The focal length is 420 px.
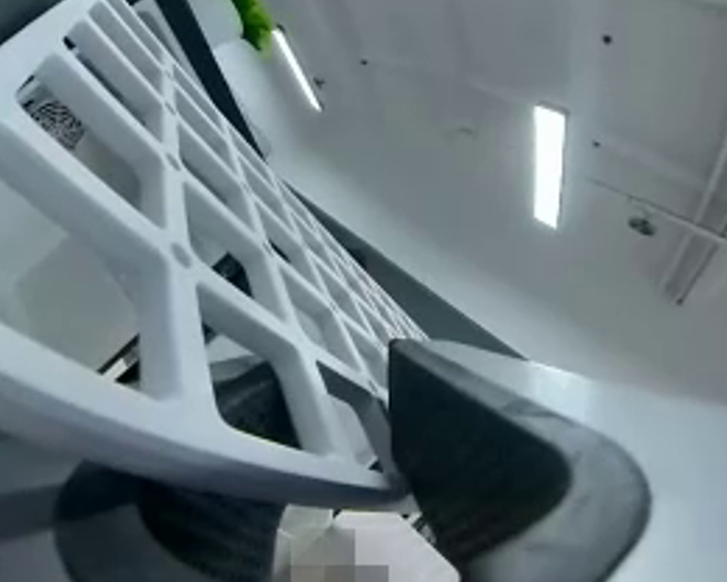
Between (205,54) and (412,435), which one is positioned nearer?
(412,435)

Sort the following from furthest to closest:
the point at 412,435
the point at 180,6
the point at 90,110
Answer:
the point at 180,6, the point at 412,435, the point at 90,110

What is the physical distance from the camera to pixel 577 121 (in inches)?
121.28

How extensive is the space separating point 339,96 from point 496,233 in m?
2.915

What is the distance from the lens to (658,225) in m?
3.237

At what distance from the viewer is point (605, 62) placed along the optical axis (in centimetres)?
244.3

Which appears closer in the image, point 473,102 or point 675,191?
point 675,191

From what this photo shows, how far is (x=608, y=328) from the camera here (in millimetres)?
3764

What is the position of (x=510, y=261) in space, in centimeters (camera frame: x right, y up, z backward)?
(149.1, 25.1, -425.4)

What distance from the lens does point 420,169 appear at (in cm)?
492.9

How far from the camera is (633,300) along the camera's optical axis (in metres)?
3.751

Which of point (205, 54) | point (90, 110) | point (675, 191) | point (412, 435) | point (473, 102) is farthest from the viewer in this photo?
point (473, 102)

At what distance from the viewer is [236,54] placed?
458.0cm

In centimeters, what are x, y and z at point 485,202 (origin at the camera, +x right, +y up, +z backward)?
(136.2, 92.8, -454.9)

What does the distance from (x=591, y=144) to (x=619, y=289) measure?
148.1 cm

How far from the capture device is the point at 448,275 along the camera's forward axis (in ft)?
14.315

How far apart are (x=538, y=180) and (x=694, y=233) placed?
4.794 ft

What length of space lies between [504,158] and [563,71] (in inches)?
53.94

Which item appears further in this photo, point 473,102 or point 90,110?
point 473,102

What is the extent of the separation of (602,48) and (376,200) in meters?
3.065

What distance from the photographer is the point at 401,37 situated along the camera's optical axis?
3734mm

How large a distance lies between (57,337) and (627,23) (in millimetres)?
3145

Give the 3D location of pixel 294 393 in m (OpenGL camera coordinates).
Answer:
(-0.015, -0.023, -0.099)
